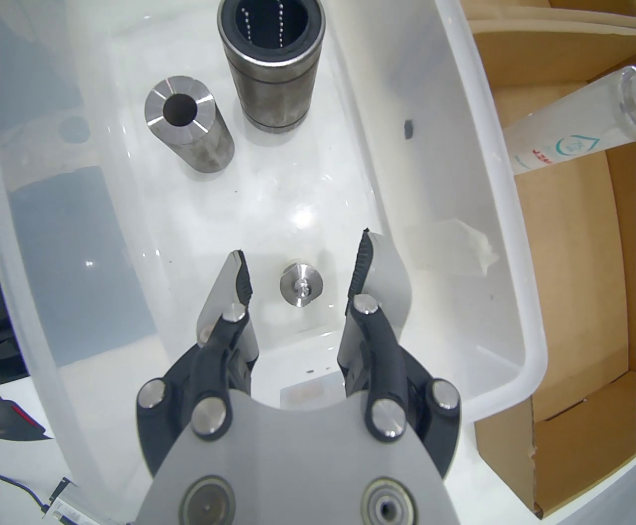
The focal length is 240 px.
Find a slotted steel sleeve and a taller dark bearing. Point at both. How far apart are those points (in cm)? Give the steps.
Slotted steel sleeve: at (189, 131), depth ≈ 12.6 cm
Taller dark bearing: at (272, 67), depth ≈ 10.9 cm
Gap across the image ≈ 5.2 cm
Depth gap = 12.6 - 10.9 = 1.7 cm
Distance = √(gap across the image² + depth gap²) = √(5.2² + 1.7²) = 5.5 cm
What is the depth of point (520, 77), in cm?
17.1
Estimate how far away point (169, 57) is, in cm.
17.0
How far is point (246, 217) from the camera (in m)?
0.18
